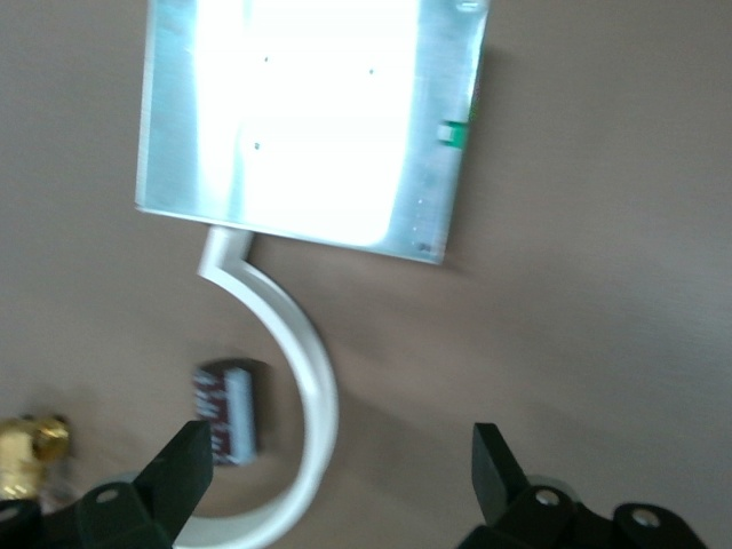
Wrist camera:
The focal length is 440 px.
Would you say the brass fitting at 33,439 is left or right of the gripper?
Confirmed: left.

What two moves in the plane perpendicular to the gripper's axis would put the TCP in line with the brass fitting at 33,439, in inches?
Shift 6.9 in left and 1.3 in down.

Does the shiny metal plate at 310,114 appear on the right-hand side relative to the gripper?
nope

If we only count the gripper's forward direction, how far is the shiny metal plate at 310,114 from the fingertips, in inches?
0.6 in forward.

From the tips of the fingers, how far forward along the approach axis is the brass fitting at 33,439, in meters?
0.076 m along the approach axis.

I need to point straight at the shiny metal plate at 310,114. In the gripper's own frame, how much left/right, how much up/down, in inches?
It's 0.5 in left and 4.9 in up.

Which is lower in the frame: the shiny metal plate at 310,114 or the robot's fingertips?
The robot's fingertips are lower in the frame.

